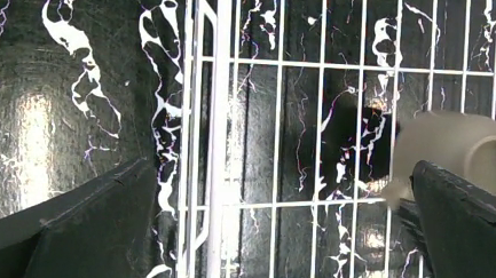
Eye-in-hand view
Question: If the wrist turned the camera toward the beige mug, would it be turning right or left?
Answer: Right

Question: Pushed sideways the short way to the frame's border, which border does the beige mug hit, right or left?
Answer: Right

